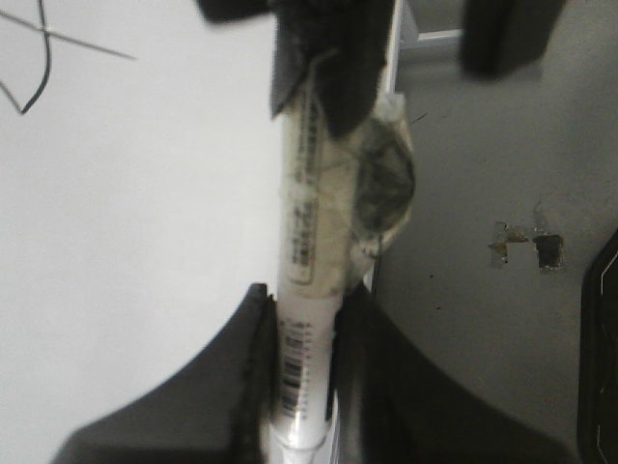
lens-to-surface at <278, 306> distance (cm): 9.9
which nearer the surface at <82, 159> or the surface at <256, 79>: surface at <82, 159>
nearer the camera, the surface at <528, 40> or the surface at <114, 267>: surface at <528, 40>
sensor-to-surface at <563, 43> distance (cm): 107.2
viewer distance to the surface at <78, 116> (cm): 27.3
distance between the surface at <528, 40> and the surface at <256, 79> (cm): 29.3
